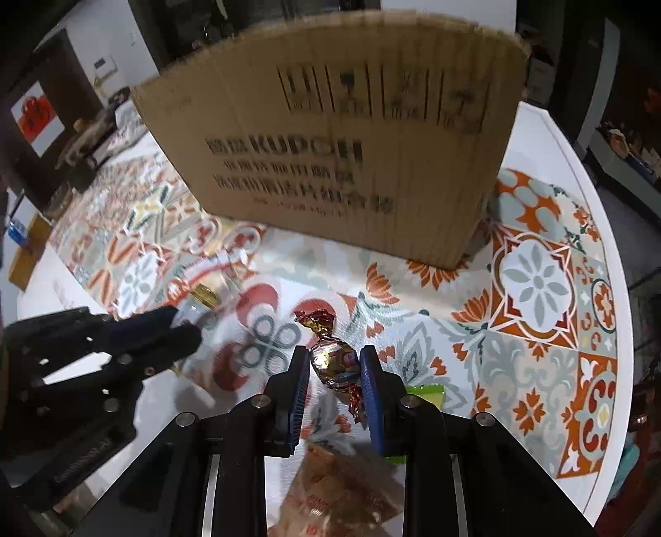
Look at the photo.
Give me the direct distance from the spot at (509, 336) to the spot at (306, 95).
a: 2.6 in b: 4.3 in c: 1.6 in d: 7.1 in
d
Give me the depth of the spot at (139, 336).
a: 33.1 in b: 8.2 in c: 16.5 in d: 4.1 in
d
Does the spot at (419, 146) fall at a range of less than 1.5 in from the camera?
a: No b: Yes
a
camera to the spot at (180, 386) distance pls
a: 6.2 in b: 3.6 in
a
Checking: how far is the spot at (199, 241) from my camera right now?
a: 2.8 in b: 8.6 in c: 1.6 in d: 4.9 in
b
